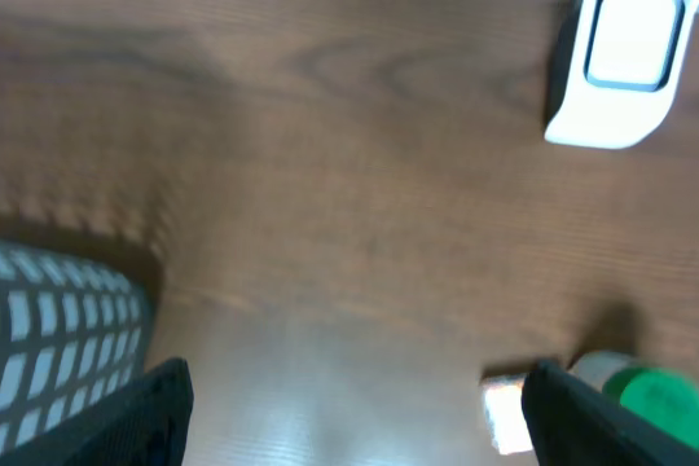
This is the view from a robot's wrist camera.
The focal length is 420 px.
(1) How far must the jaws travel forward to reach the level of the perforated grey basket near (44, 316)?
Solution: The perforated grey basket: 119 millimeters.
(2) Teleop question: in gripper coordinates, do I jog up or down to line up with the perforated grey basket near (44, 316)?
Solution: It's down in the gripper's frame.
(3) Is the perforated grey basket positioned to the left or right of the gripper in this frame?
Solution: Left.
